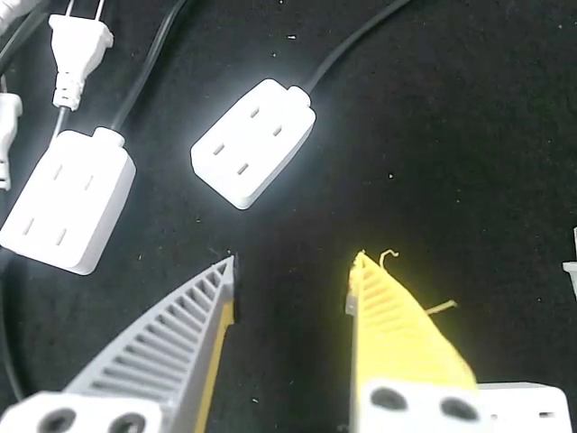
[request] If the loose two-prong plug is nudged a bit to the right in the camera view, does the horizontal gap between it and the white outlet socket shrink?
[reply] yes
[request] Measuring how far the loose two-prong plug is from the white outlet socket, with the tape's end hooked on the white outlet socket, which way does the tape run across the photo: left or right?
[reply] left
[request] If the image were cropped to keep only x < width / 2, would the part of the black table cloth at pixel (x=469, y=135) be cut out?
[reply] yes
